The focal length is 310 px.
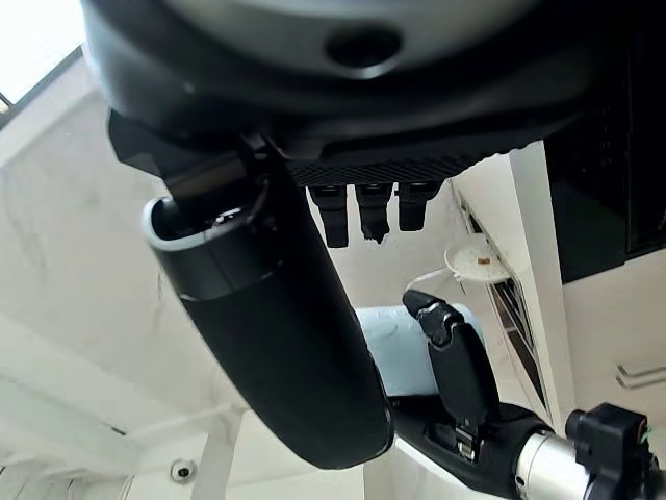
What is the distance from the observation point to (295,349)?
0.07 meters

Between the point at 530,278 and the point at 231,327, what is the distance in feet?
1.77

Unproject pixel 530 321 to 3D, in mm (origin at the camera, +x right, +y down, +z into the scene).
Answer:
(370, 111, 589)

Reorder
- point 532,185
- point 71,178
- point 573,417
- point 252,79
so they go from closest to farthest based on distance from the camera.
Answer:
1. point 252,79
2. point 573,417
3. point 532,185
4. point 71,178

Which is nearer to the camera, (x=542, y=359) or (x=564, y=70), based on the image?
(x=564, y=70)

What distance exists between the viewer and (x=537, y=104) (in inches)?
2.03

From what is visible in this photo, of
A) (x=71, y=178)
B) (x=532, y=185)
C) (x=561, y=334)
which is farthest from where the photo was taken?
(x=71, y=178)

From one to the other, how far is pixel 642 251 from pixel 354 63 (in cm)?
64.9

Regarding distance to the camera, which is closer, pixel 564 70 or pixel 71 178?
pixel 564 70

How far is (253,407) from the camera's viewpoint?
79mm

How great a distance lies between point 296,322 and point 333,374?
1.9cm

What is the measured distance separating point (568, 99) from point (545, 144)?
410 millimetres

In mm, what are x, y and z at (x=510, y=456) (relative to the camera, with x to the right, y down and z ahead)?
(123, 134, 217)

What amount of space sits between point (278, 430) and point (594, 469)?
0.22m

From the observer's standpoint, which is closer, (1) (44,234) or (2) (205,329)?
(2) (205,329)

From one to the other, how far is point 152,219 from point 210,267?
0.048ft

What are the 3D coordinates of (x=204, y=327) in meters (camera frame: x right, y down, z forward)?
(-0.028, 0.014, 0.068)

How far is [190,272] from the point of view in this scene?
6.1 cm

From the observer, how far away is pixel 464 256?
2.592ft

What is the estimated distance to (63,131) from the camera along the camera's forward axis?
834mm

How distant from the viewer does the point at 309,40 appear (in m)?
0.04

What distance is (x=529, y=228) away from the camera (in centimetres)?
42.4

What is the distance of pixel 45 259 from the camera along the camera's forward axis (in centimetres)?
105.0
